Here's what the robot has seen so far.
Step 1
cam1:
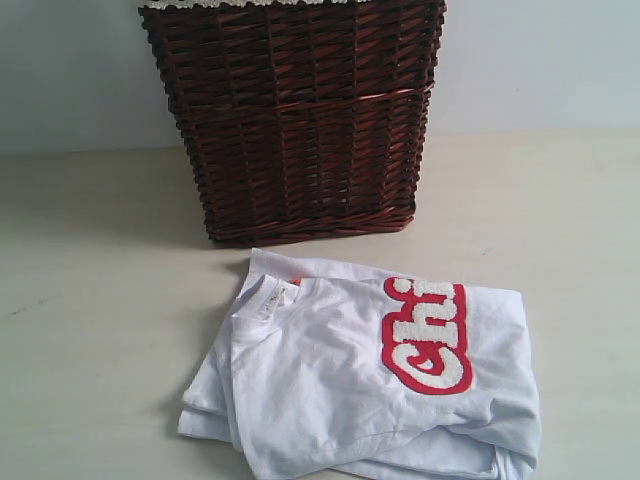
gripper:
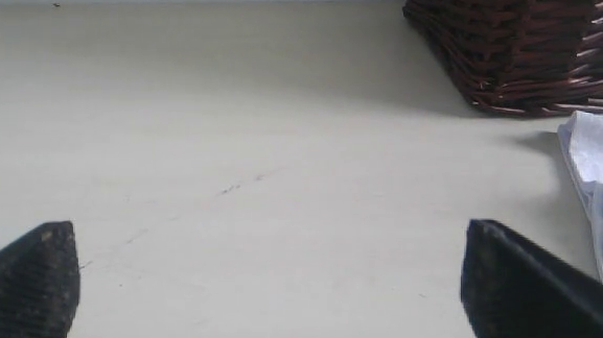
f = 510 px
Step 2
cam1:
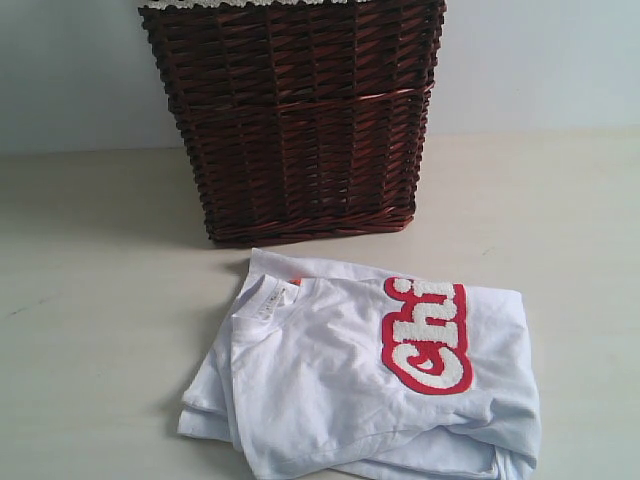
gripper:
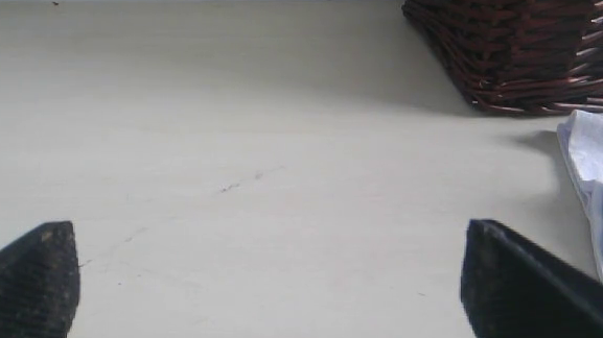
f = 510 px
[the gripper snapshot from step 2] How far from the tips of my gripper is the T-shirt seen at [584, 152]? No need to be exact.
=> 38 cm
